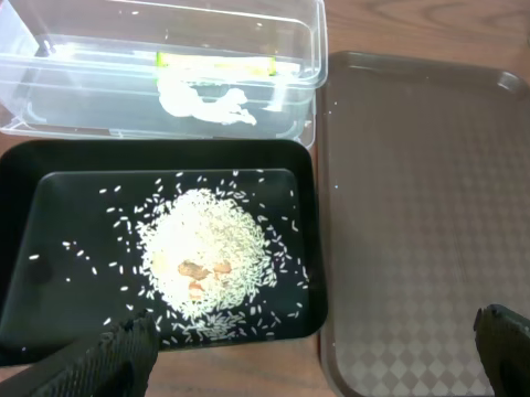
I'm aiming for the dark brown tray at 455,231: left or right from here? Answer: right
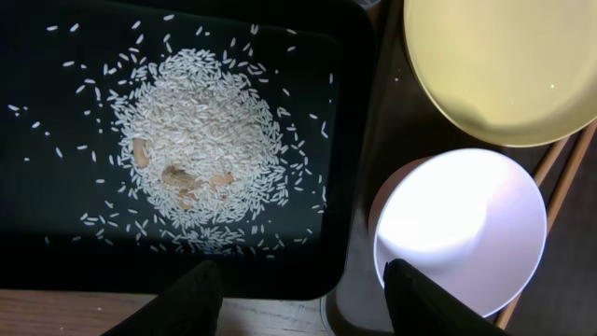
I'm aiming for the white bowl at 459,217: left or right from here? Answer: right
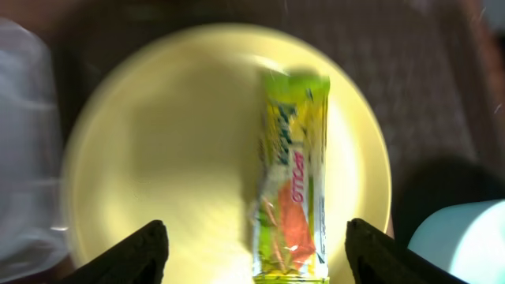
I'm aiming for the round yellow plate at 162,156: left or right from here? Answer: left
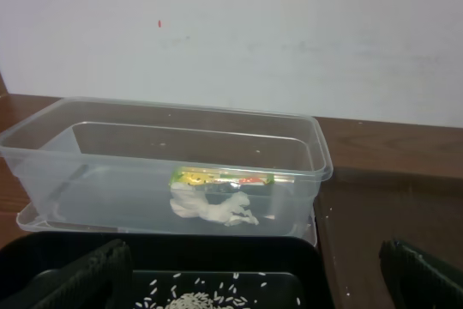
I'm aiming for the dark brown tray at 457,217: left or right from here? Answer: right
